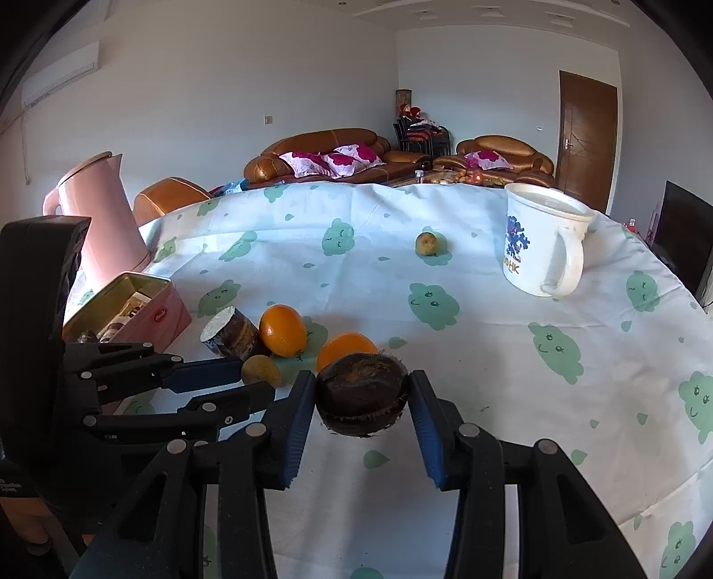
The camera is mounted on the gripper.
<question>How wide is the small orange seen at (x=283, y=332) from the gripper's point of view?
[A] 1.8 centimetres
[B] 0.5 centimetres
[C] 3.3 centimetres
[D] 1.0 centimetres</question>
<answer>[C]</answer>
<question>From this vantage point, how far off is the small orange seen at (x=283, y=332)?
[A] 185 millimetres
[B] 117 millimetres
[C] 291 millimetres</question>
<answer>[A]</answer>
